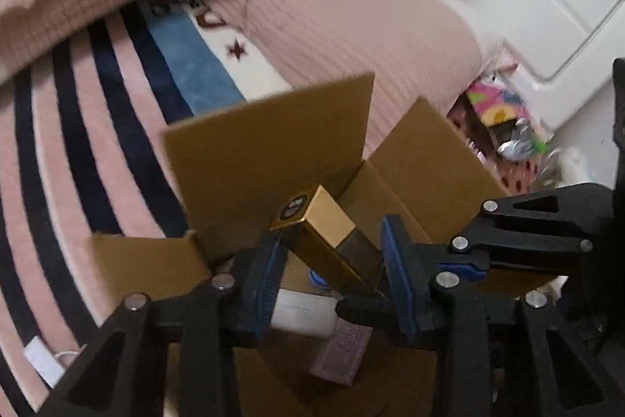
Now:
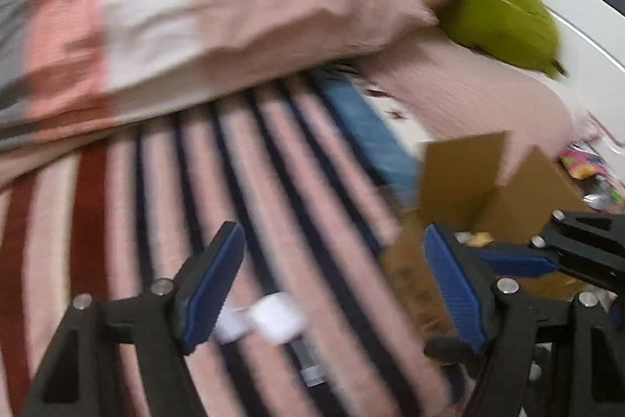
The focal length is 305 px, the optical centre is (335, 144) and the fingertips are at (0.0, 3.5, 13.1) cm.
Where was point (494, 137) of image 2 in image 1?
[361, 81]
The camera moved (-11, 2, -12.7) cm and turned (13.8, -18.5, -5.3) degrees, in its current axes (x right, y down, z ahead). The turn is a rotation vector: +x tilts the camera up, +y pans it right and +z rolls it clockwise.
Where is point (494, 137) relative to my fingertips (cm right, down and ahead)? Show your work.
In image 1: (361, 81)
Lens distortion: too large to triangulate
Estimated depth ≈ 29.5 cm
Right of the camera ≈ 17.1 cm
Down from the camera ≈ -0.8 cm
Offset = (right, down, depth) - fingertips = (17.1, -0.8, 29.5) - (0.0, 3.5, 13.1) = (17.1, -4.3, 16.4) cm
Is that point where the fingertips would close? no
